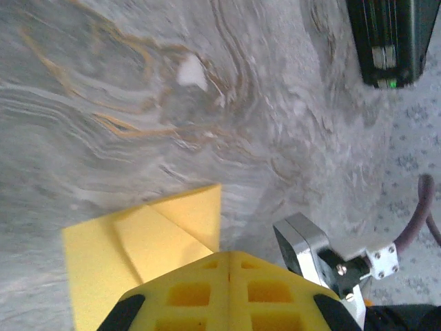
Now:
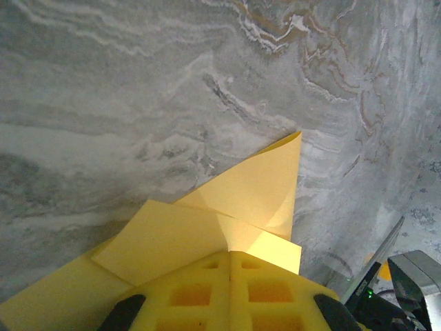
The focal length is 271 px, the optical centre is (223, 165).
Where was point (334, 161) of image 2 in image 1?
[258, 203]
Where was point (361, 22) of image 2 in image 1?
[256, 123]
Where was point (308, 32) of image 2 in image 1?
[216, 136]
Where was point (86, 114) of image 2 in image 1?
[112, 185]
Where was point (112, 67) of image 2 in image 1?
[122, 168]
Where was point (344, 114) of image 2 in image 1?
[258, 173]
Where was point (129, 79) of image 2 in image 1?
[128, 171]
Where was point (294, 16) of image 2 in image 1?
[206, 132]
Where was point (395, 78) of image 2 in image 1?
[303, 146]
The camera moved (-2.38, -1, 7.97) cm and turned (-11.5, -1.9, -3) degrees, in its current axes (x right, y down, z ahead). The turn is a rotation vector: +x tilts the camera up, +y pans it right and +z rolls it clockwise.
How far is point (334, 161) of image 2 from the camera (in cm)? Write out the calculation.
Match in image 1: (258, 203)
Lens distortion: small
Corrected for the turn = (258, 203) rotated by (11.5, 1.9, 3) degrees = (266, 150)
Disparity in x = 266 − 334 = -68 px
Pixels from centre = 266 − 223 = 43 px
Depth = (focal length × move right − pixels from centre × move ahead) / disparity = (271 × (-2.38) − 43 × 7.97) / (-68) = (-644.98 − 342.71) / (-68) = -987.69 / (-68) = 14.5 cm
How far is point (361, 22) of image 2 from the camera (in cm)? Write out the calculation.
Match in image 1: (256, 123)
Lens distortion: small
Corrected for the turn = (256, 123) rotated by (11.5, 1.9, 3) degrees = (271, 67)
Disparity in x = 271 − 361 = -90 px
Pixels from centre = 271 − 223 = 48 px
Depth = (focal length × move right − pixels from centre × move ahead) / disparity = (271 × (-2.38) − 48 × 7.97) / (-90) = (-644.98 − 382.56) / (-90) = -1027.54 / (-90) = 11.4 cm
